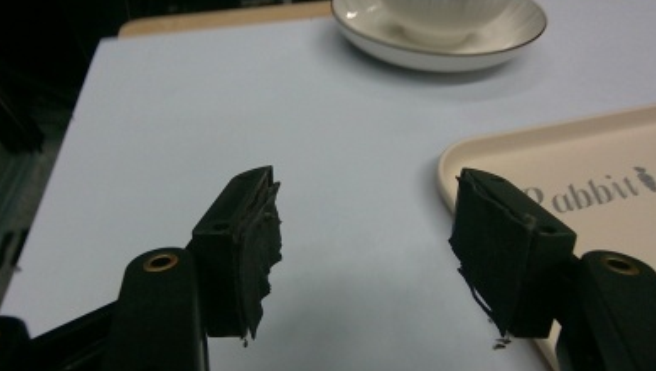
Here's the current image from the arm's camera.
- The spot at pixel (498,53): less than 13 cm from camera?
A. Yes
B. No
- B. No
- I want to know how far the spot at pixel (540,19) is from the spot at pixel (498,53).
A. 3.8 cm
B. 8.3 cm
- B. 8.3 cm
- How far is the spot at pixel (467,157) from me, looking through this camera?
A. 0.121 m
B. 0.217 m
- B. 0.217 m
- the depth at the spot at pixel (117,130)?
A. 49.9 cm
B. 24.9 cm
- B. 24.9 cm
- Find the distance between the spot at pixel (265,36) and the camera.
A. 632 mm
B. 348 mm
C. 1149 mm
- B. 348 mm
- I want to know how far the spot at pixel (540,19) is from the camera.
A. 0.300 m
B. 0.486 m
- A. 0.300 m
